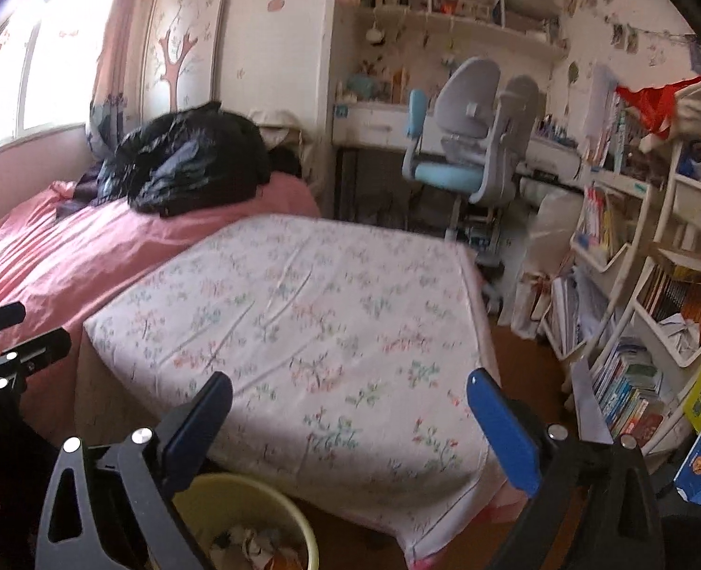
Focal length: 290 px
As far as I can tell, pixel (240, 286) is 15.4in from the camera.
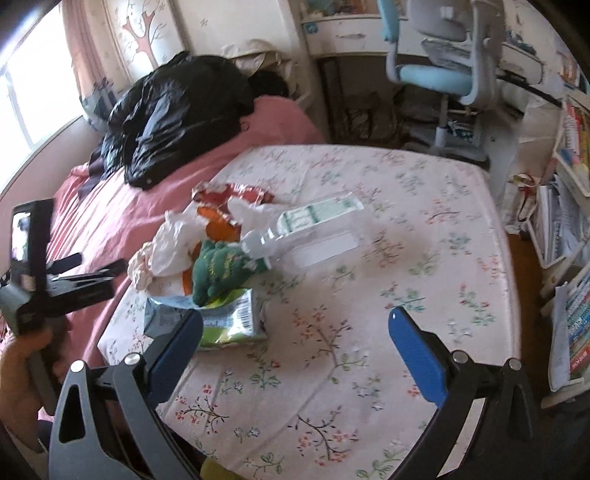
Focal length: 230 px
As far as I can tell, pixel (347, 63) is 43.8in from the camera.
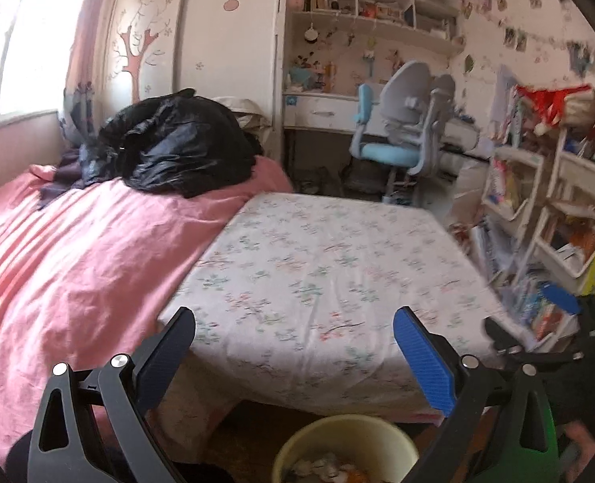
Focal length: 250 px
As far as I can tell, pixel (193, 431) is 9.5in from the camera.
